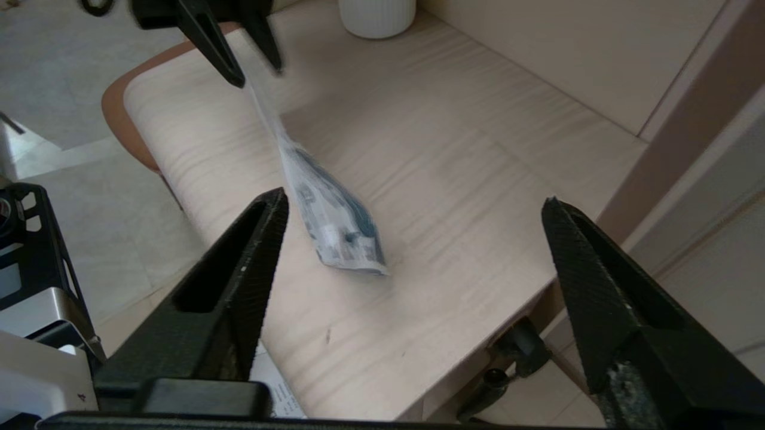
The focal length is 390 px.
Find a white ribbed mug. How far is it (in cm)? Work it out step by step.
Pixel: (375, 18)
Endpoints: (341, 19), (413, 19)
Size in the image = 413 - 341 = 72 px
Real size ≈ 8.4 cm
Distance from the camera = focal length * real size / size in the image = 390 * 8.4 / 72 = 45.5 cm
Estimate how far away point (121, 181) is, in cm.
142.5
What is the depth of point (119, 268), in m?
1.219
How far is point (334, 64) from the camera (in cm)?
43.7
